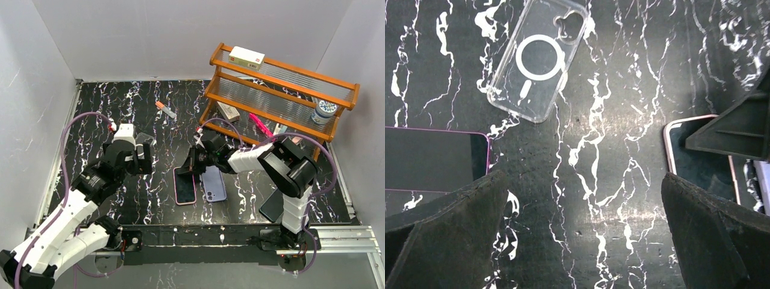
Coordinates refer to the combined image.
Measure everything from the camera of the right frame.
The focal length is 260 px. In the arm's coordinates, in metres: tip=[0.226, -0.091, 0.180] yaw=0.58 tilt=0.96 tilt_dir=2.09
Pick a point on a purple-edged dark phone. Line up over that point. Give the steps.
Purple-edged dark phone: at (418, 157)
Where the gripper would land: (573, 172)
Error right in the image ≈ -0.180 m
Error up in the image ≈ 0.016 m
Image right, in the arm's axes = (cos(yaw), sin(yaw)) = (cos(0.58), sin(0.58)) = (0.836, 0.548)
Image up, in the arm's axes = (-sin(yaw), cos(yaw)) = (-0.548, 0.836)
Move = error right · image right + error up · image up = -0.180 · (0.836, 0.548) + 0.016 · (-0.548, 0.836) = (-0.159, -0.085) m
New position = tip + move = (0.226, -0.091) + (-0.159, -0.085) = (0.067, -0.176) m
Distance to move = √((-0.159)² + (-0.085)²) = 0.180 m
Lined up before moving (within 0.02 m)? 0.180 ≥ 0.02, so no
